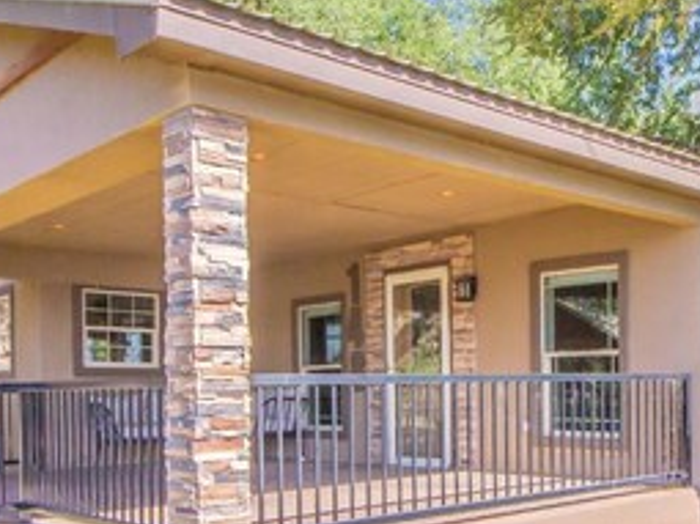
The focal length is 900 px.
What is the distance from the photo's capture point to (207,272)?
15.2 feet

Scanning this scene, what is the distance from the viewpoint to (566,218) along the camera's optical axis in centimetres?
810

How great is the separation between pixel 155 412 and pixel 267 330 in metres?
6.40

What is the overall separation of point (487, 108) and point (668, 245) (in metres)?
2.66

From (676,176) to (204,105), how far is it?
361cm

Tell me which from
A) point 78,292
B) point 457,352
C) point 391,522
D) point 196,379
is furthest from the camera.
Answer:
point 78,292

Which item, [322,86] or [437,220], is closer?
[322,86]

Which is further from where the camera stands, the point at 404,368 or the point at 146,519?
the point at 404,368

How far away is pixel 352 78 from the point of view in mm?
4879

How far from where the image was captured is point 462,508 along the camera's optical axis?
5.69 metres

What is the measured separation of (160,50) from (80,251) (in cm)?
732

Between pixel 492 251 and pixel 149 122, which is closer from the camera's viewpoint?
pixel 149 122

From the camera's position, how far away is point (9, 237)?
413 inches

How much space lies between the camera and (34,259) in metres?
11.3

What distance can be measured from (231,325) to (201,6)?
4.92 feet

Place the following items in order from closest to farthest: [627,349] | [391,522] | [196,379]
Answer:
1. [196,379]
2. [391,522]
3. [627,349]

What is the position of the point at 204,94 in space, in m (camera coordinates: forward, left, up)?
(4.68, 0.66, 0.80)

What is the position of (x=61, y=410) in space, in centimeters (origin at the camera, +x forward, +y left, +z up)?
(644, 186, -101)

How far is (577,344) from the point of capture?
317 inches

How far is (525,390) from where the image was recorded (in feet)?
26.9

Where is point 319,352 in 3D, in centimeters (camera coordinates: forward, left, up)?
(1117, 31, -112)

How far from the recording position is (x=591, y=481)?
22.2 ft

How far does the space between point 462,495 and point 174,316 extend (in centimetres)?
261
